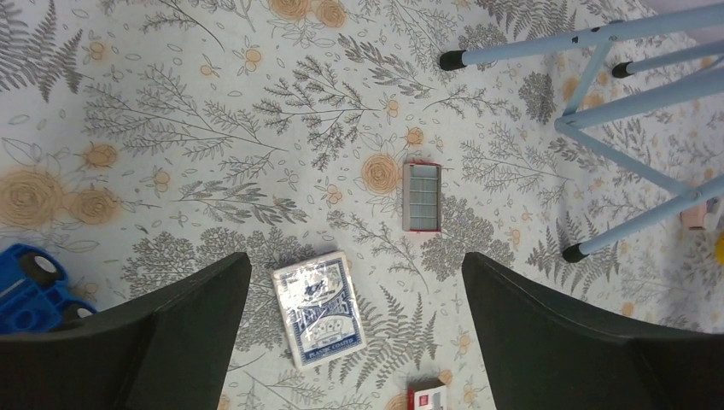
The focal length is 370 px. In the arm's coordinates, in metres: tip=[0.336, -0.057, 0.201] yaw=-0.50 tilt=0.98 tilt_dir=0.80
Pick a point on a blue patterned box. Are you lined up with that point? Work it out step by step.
Blue patterned box: pixel (312, 284)
Going straight down, the gripper lands at: (283, 241)
Error right in the image ≈ 0.022 m
Error up in the image ≈ -0.036 m
Image right, in the arm's axes = (cos(yaw), sin(yaw)) = (cos(-0.50), sin(-0.50)) = (0.878, -0.479)
Image up, in the arm's axes = (-sin(yaw), cos(yaw)) = (0.479, 0.878)
Move = error right × image right + error up × image up = 0.022 × (0.878, -0.479) + (-0.036) × (0.479, 0.878) = (0.002, -0.042) m
Target = tip + move = (0.336, -0.057) + (0.002, -0.042) = (0.338, -0.099) m
Distance to move = √(0.002² + (-0.042)²) = 0.042 m
Lined up (within 0.02 m)? 0.042 ≥ 0.02, so no
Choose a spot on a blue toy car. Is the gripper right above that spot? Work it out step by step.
Blue toy car: pixel (38, 305)
Going straight down, the gripper lands at: (283, 241)
Error right in the image ≈ -0.165 m
Error up in the image ≈ -0.040 m
Image right, in the arm's axes = (cos(yaw), sin(yaw)) = (cos(-0.50), sin(-0.50)) = (0.878, -0.479)
Image up, in the arm's axes = (-sin(yaw), cos(yaw)) = (0.479, 0.878)
Move = error right × image right + error up × image up = -0.165 × (0.878, -0.479) + (-0.040) × (0.479, 0.878) = (-0.164, 0.044) m
Target = tip + move = (0.336, -0.057) + (-0.164, 0.044) = (0.172, -0.013) m
Distance to move = √((-0.164)² + 0.044²) = 0.170 m
Lined up (within 0.02 m)? 0.170 ≥ 0.02, so no
